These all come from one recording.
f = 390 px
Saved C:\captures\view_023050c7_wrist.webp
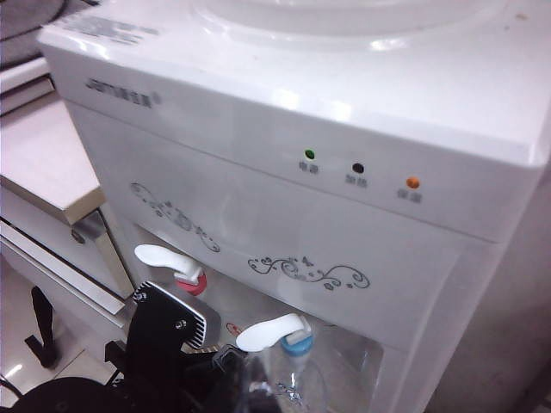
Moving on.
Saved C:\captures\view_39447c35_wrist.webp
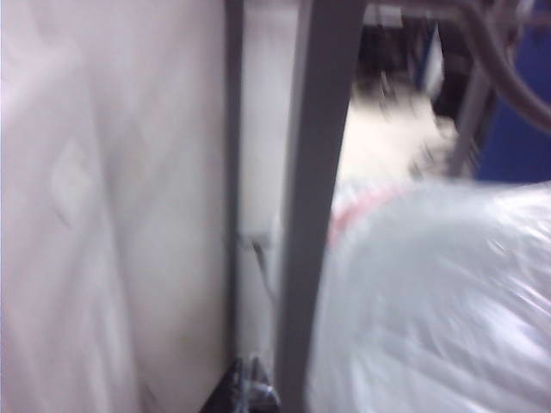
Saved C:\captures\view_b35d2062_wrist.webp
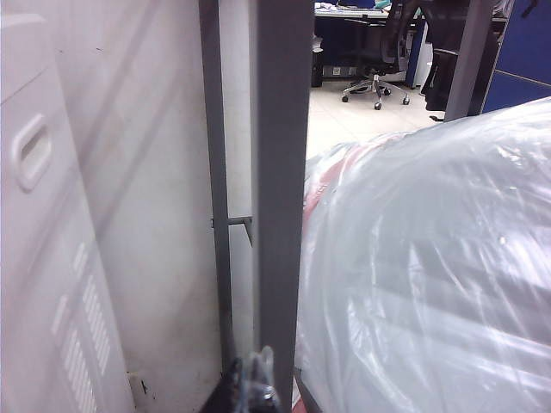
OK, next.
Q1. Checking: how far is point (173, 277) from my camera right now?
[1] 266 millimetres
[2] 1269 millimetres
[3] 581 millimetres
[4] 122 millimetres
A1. [3]

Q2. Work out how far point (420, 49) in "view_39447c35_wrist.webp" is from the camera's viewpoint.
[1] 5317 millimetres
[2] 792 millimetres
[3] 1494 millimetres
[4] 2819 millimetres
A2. [4]

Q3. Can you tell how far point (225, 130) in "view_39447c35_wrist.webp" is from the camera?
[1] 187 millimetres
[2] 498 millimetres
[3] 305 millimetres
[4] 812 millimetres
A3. [2]

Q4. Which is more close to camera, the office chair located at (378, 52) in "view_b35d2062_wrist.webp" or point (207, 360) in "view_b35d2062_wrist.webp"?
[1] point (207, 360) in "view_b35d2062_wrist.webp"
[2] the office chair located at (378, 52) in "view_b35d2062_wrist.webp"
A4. [1]

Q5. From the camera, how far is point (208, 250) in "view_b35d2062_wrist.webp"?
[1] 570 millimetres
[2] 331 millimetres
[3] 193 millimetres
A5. [1]

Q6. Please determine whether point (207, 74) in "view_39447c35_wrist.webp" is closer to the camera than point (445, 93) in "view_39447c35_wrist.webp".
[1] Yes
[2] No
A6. [1]

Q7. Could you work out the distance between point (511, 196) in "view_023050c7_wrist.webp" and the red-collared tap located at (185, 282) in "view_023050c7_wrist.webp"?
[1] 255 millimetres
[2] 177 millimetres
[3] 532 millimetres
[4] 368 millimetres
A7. [1]

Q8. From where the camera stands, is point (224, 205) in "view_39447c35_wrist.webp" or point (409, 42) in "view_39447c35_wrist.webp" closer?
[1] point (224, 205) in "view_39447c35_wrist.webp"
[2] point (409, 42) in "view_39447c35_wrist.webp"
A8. [1]

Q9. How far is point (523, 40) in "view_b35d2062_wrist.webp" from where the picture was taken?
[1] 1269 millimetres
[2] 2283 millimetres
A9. [1]

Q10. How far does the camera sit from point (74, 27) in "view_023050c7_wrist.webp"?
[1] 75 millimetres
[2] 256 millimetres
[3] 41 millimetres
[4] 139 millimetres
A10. [2]

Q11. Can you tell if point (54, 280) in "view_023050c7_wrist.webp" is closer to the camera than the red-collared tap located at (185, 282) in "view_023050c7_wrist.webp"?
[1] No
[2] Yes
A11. [1]

